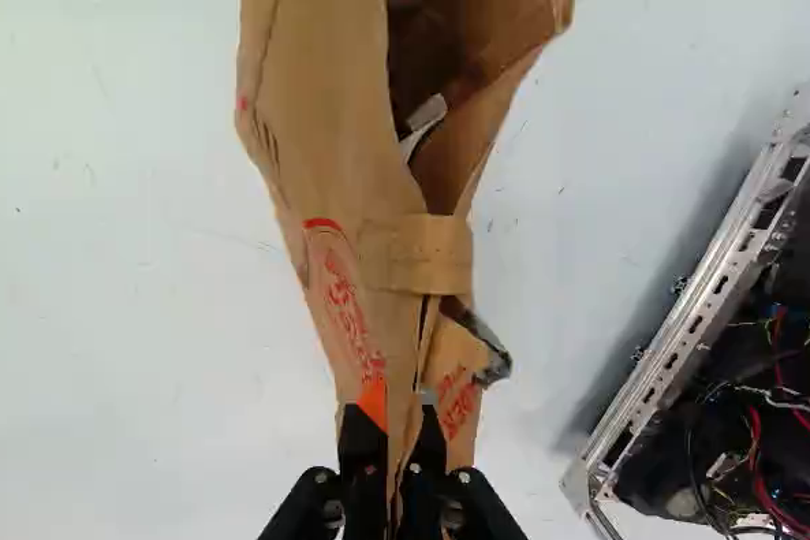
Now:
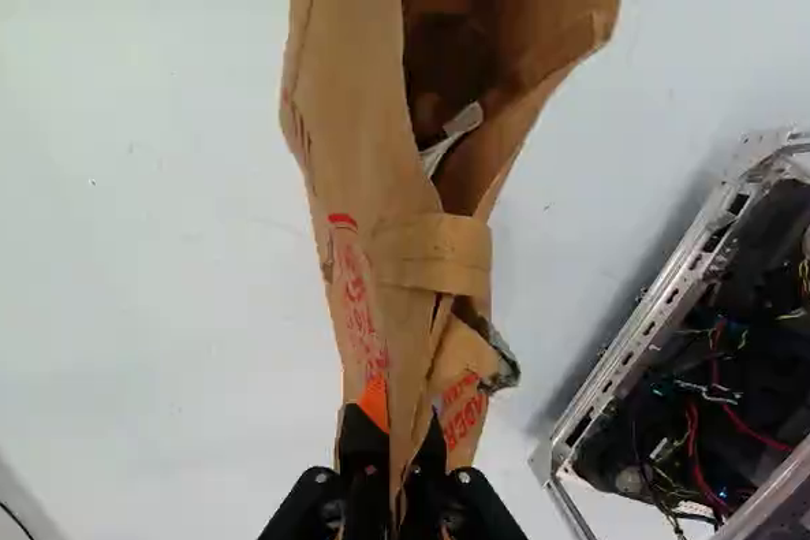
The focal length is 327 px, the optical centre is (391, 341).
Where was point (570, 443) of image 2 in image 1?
[608, 464]
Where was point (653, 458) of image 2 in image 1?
[711, 477]
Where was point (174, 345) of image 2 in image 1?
[137, 389]
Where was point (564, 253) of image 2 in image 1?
[586, 243]
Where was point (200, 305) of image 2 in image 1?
[161, 341]
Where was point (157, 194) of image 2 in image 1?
[94, 216]
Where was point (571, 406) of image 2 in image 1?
[606, 420]
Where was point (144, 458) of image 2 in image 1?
[121, 516]
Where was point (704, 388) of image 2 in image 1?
[767, 392]
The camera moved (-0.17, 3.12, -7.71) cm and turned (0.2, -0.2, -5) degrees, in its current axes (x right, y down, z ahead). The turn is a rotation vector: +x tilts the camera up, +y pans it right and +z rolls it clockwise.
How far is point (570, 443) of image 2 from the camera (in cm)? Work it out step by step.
Same point in image 1: (608, 464)
Lens distortion: small
Without the rotation = (608, 464) rotated by (-0.2, 0.2, 5) degrees = (598, 484)
Shift in y = 484 − 443 = 41 px
Pixels from centre = 484 − 341 = 143 px
Depth = (focal length × move down − pixels from centre × move ahead) ÷ shift = (327 × 3.12 − 143 × (-7.71)) ÷ 41 = (1020.24 − (-1102.53)) ÷ 41 = 2122.77 ÷ 41 = 51.8 cm
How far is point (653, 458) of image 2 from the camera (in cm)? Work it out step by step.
Same point in image 1: (711, 477)
Lens distortion: too large to triangulate
Estimated depth ≈ 45.6 cm
